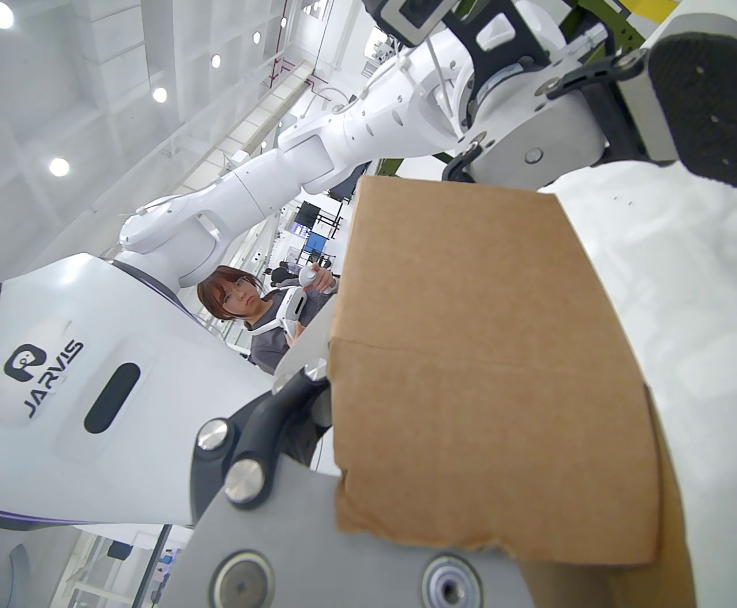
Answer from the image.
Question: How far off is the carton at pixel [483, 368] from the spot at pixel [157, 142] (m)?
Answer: Going straight from the spot at pixel [157, 142] to the carton at pixel [483, 368] covers 5.95m.

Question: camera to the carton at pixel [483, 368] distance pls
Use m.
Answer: Looking through the camera, the carton at pixel [483, 368] is about 0.06m away.

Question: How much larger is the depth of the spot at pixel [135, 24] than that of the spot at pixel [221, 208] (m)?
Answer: The spot at pixel [135, 24] is farther from the camera than the spot at pixel [221, 208] by 2.88m.

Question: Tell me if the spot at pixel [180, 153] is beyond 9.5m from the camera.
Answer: nope

